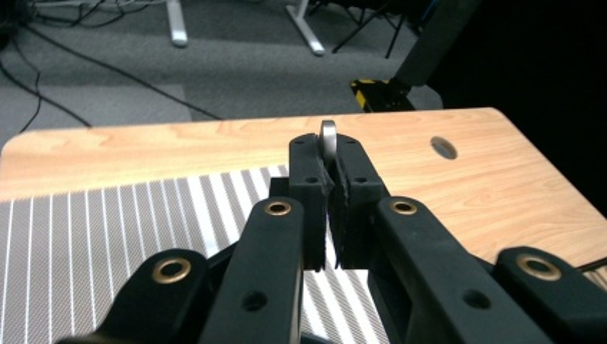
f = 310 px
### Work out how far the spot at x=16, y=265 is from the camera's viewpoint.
9.1 in.

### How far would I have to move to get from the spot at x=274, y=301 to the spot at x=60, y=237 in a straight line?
11.0 in.

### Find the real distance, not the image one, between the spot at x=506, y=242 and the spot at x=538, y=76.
41.4 in.

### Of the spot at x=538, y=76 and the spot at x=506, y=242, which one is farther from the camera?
The spot at x=538, y=76.

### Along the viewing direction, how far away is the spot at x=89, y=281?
9.4 in.

